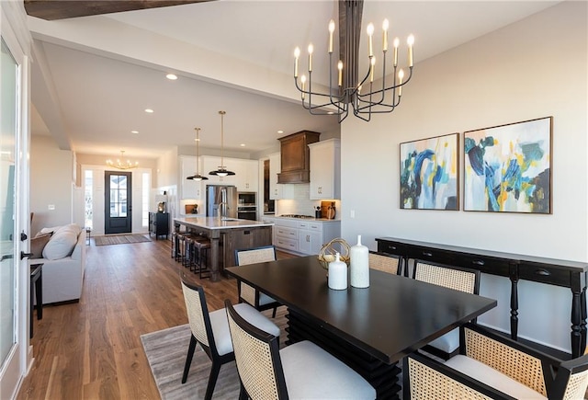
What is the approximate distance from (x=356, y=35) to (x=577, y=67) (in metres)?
1.78

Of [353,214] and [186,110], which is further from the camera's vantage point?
[186,110]

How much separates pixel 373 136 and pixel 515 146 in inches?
64.4

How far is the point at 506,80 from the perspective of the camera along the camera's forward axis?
2656 millimetres

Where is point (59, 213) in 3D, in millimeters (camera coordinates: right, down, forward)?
(-5911, 347, 7164)

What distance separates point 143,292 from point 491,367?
402cm

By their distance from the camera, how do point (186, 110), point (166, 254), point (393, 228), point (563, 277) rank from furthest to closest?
point (166, 254), point (186, 110), point (393, 228), point (563, 277)

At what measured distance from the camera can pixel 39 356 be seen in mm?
2369

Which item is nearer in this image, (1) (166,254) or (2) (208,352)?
(2) (208,352)

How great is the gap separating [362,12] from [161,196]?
9438mm

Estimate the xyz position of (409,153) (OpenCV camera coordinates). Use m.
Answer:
(1.39, -0.56, 3.42)

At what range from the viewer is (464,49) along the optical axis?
2930 mm

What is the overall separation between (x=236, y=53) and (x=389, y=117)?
6.57 ft

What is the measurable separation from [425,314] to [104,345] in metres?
2.72

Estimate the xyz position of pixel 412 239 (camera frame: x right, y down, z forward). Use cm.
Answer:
(142, 47, 342)

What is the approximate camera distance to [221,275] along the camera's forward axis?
191 inches

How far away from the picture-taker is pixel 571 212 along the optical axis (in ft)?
7.54

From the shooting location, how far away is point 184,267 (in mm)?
5531

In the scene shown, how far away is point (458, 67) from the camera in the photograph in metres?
2.99

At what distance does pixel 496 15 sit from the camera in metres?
2.48

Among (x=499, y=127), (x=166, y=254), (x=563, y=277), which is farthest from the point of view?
(x=166, y=254)

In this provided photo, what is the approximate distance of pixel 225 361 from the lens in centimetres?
172
